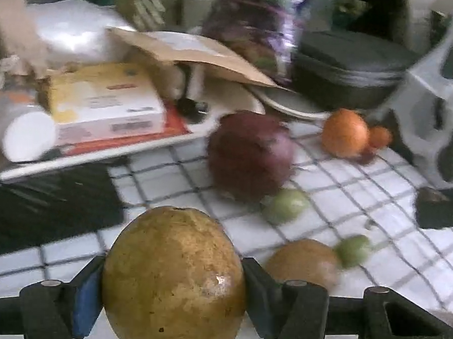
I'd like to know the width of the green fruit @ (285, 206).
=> roughly 1.0 inches
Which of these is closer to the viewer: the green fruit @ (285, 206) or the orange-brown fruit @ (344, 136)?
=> The green fruit is closer.
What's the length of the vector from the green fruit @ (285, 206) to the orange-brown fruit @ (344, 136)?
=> Roughly 5.0 inches in a straight line.
